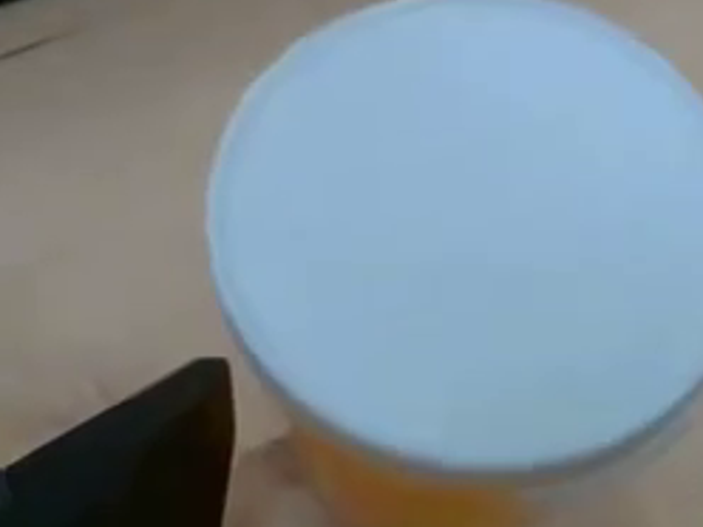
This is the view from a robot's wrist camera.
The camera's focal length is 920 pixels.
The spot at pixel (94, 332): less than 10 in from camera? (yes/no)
yes
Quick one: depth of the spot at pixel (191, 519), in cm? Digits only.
9.3
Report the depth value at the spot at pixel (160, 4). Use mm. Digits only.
169
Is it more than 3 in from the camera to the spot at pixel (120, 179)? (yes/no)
yes
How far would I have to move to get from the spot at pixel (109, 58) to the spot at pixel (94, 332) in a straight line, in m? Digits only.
0.052
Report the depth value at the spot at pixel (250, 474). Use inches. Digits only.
5.2
